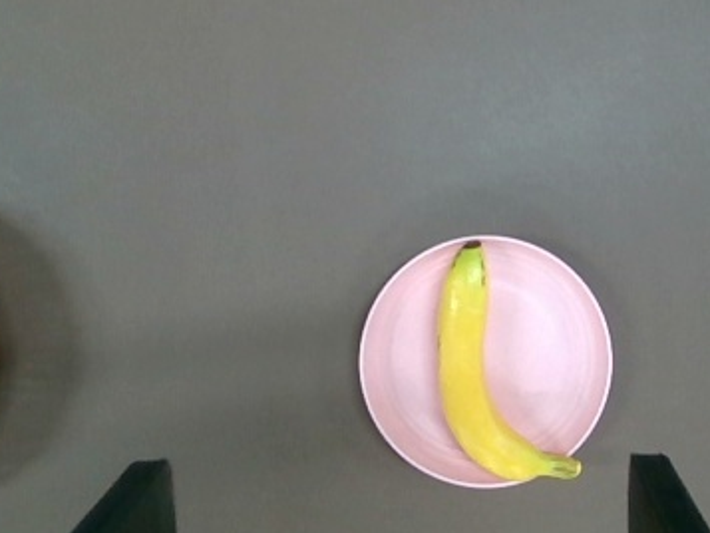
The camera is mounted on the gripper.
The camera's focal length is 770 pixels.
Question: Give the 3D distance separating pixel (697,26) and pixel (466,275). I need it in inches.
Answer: Around 10.8 in.

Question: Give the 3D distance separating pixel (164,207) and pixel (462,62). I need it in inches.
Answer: Around 10.6 in.

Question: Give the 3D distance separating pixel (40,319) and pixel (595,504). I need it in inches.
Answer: Around 18.7 in.

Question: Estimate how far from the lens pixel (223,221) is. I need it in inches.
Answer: About 25.2 in from the camera.

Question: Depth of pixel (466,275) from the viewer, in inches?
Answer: Close to 23.2 in.

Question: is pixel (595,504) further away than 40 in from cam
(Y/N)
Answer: N

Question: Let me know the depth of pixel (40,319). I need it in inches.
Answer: 26.2 in or so.

